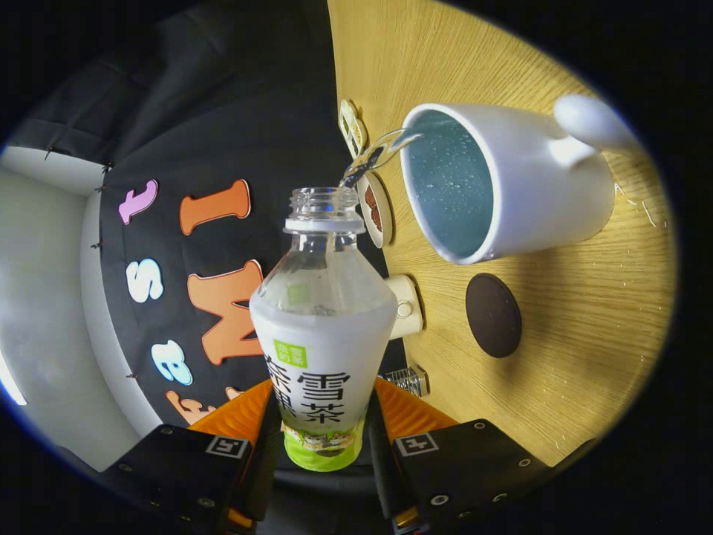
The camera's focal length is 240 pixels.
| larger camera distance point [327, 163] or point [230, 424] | Point [327, 163] |
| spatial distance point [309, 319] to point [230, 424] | 2.7 inches |
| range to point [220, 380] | 25.3 inches |
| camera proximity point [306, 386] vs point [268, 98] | Point [306, 386] |
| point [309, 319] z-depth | 2.9 inches |
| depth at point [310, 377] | 3.2 inches |
